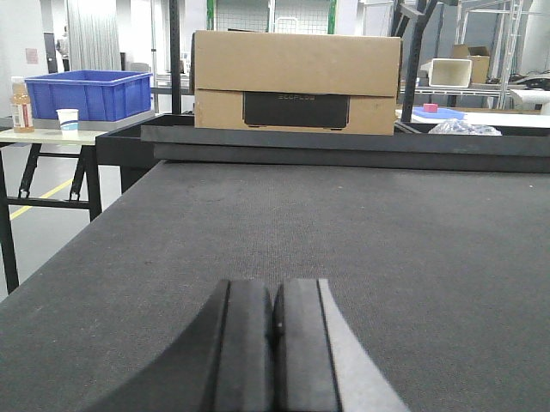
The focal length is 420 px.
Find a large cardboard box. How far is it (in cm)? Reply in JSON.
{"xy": [297, 81], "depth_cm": 93.0}
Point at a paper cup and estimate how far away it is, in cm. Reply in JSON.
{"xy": [67, 118], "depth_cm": 137.2}
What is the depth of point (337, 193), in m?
0.776
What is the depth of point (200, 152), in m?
0.944
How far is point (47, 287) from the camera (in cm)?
44.9
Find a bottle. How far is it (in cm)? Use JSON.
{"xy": [22, 105], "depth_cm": 140.7}
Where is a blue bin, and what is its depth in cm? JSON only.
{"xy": [88, 94], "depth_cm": 143.4}
